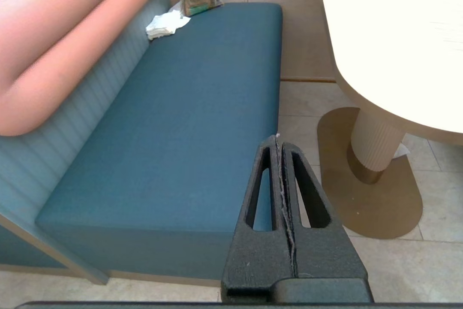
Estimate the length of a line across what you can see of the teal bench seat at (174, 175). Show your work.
Actual size ≈ 116.8 cm
Endpoints: (113, 269), (281, 16)
Size in the image = √((281 − 113)² + (269 − 16)²) = 304 px
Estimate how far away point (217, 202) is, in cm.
60.2
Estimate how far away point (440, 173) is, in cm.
126.7
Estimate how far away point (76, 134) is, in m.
0.713
